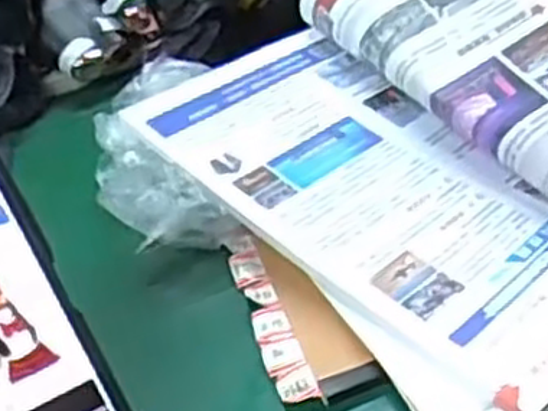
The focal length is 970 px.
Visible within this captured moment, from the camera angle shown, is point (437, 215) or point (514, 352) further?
point (437, 215)

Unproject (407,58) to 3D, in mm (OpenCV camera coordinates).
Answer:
(72, -79, 523)

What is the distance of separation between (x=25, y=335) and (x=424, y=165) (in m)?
0.221

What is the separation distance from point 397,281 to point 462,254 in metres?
0.035

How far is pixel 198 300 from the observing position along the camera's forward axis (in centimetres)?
50.3

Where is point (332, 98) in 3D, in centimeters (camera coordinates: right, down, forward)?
(3.4, -6.0, 55.4)

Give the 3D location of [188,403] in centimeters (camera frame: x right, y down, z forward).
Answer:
(-3.9, 9.1, 45.4)

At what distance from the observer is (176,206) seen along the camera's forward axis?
505 millimetres

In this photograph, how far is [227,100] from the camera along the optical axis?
0.557 m

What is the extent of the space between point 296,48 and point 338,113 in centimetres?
6.9

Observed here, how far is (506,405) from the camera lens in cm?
39.1

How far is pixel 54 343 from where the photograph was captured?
39.1 centimetres

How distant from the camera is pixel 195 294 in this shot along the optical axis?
0.506 m

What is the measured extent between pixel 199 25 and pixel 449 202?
0.681 feet

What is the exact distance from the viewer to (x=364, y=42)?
1.788 feet

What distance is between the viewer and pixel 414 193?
0.492m

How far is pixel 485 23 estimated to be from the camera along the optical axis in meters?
0.517

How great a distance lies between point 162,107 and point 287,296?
138 mm

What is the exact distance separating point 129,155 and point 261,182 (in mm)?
80
